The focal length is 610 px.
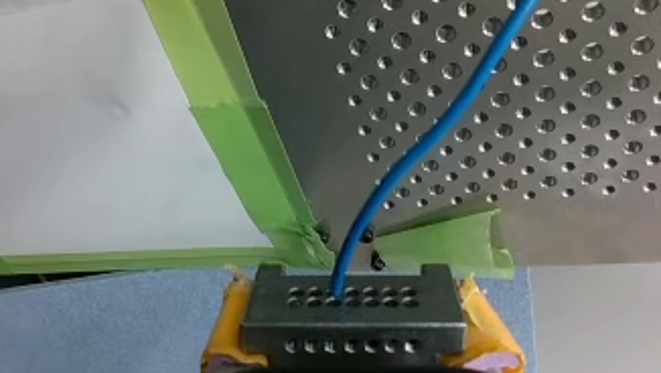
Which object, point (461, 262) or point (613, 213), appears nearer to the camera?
point (613, 213)

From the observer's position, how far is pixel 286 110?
0.327 metres

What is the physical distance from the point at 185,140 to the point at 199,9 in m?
0.092

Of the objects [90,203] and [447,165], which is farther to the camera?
[90,203]

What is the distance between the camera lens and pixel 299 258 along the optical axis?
16.94 inches

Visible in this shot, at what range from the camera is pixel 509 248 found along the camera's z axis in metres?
0.380

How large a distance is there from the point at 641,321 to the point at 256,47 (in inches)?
24.08

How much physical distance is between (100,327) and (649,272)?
0.589 metres

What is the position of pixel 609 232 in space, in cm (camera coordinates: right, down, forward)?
(16.3, 2.7, 35.4)

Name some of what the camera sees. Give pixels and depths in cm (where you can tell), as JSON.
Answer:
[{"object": "blue mat", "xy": [61, 361], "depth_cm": 52.3}, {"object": "black perforated block", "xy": [355, 313]}]

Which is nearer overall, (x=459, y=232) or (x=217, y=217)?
(x=459, y=232)

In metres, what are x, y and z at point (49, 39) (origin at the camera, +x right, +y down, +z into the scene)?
(-0.144, -0.075, 0.322)

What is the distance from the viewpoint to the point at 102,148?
0.380m

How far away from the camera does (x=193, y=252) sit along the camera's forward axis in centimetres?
45.2

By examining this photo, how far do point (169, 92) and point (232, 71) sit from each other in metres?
0.042

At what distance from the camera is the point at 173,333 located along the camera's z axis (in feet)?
1.653

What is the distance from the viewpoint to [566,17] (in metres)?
0.262

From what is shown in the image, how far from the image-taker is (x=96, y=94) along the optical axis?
0.344m
